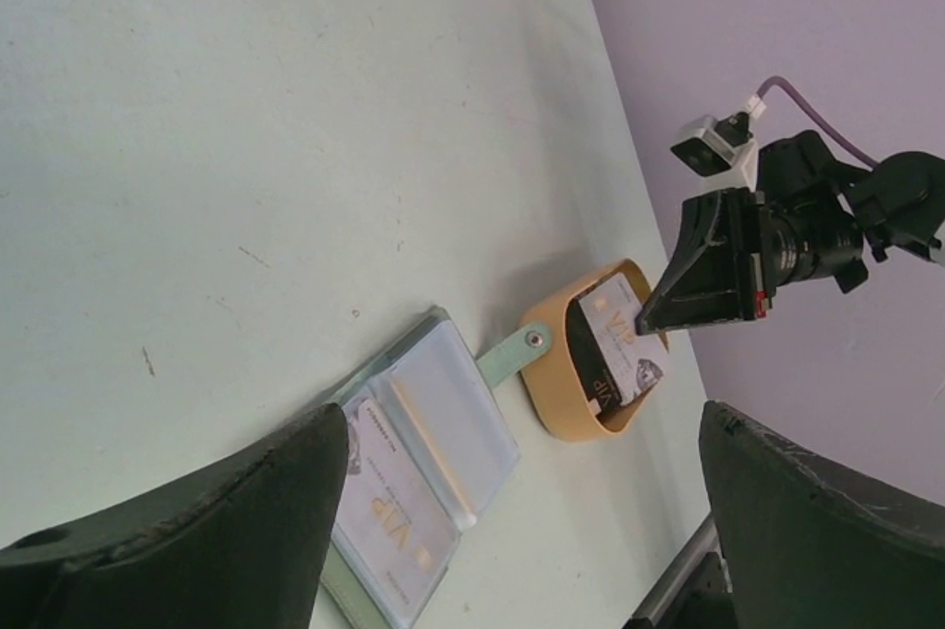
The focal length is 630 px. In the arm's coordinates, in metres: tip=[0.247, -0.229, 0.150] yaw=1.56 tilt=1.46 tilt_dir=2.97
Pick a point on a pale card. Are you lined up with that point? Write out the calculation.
Pale card: at (396, 514)
Going straight down, the gripper lands at: (191, 502)
Gap right in the picture ≈ 0.087 m
Gap up in the picture ≈ 0.010 m
Picture right, in the arm's axes = (cos(yaw), sin(yaw)) = (cos(1.56), sin(1.56)) = (0.011, 1.000)
Picture up, in the arm's axes = (-sin(yaw), cos(yaw)) = (-1.000, 0.011)
Move = gap right × picture right + gap up × picture up = 0.087 × (0.011, 1.000) + 0.010 × (-1.000, 0.011) = (-0.009, 0.087) m
Goal = tip + move = (0.247, -0.229) + (-0.009, 0.087) = (0.238, -0.142) m
Length of the move = √((-0.009)² + 0.087²) = 0.087 m
Lined up (within 0.02 m)? 0.087 ≥ 0.02, so no
